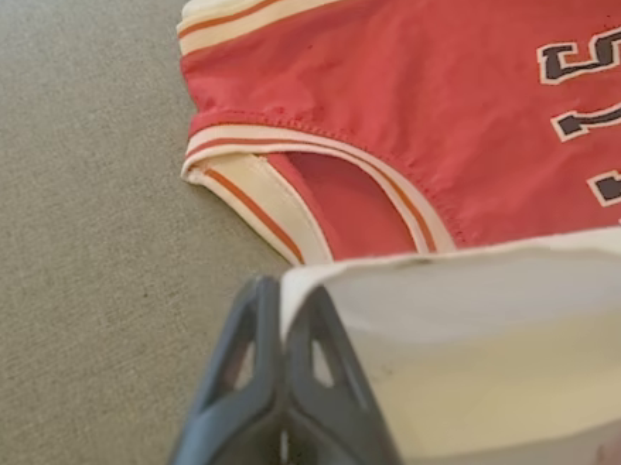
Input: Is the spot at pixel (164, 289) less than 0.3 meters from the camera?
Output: yes
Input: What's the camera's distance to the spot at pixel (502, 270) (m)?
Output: 0.124 meters
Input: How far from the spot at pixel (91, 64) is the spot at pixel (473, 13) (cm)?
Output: 18.6 centimeters
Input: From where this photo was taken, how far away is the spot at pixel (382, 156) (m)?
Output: 0.278 meters
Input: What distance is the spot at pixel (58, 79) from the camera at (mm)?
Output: 338 millimeters
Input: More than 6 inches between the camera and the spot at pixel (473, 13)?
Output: yes
